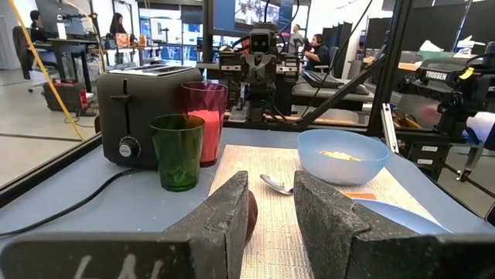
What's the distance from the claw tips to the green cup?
12.0 in
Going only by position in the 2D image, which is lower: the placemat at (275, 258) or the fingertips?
The placemat at (275, 258)
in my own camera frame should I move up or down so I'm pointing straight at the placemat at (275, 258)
Down
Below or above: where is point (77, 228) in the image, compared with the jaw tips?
Below
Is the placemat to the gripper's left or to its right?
Right
